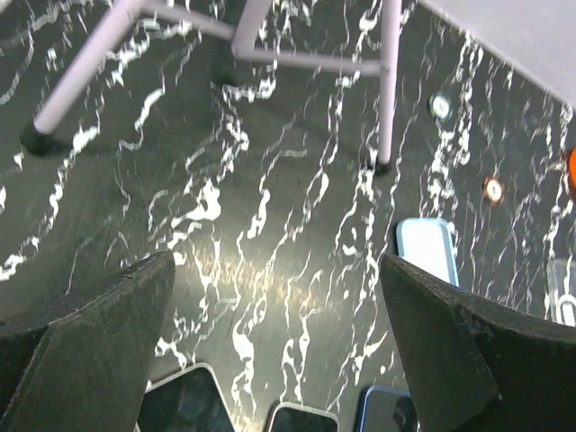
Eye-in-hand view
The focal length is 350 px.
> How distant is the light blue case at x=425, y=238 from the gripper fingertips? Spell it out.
three hundred twenty-six millimetres
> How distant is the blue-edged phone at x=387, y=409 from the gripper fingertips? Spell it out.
three hundred nine millimetres
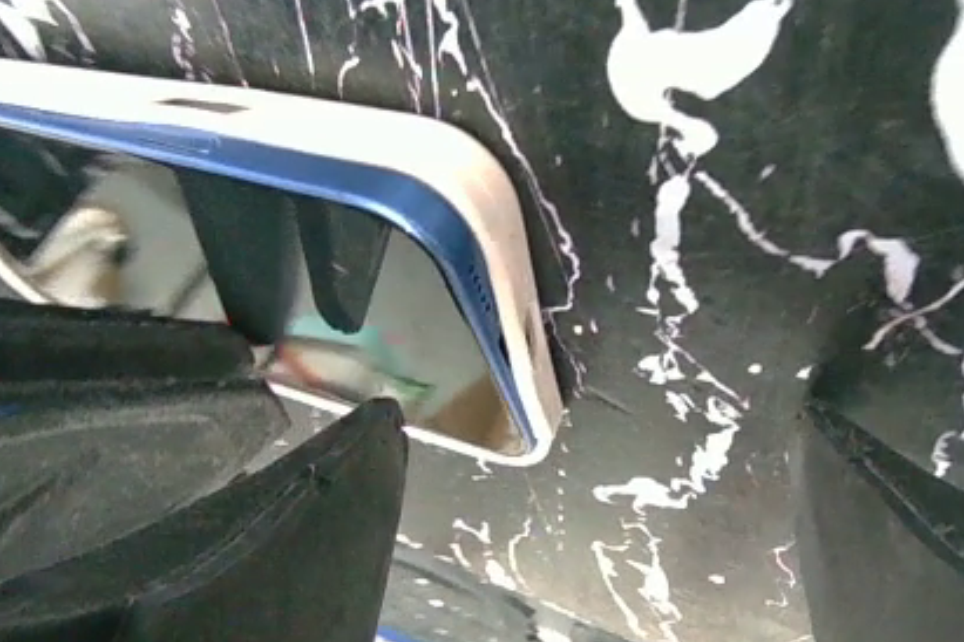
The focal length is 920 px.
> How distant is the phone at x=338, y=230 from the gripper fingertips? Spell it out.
fifty millimetres
